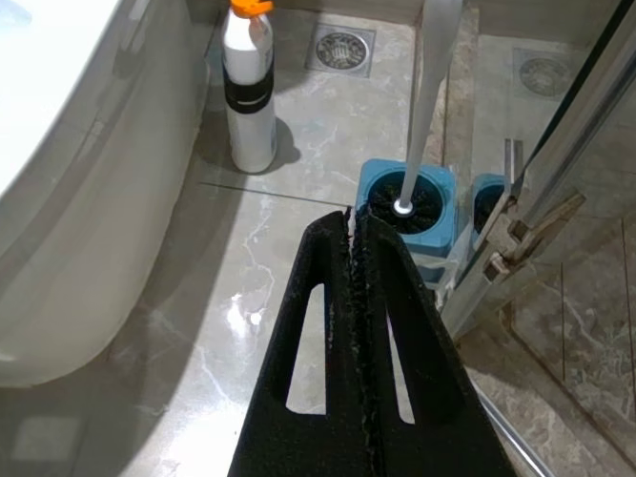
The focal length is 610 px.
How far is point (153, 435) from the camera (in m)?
0.71
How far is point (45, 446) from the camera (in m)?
0.71
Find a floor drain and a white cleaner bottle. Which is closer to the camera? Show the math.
Floor drain: at (342, 44), depth ≈ 95.2 cm
White cleaner bottle: at (249, 30), depth ≈ 62.1 cm
Compare the depths: 62.1 < 95.2
Closer: white cleaner bottle
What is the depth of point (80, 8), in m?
0.43
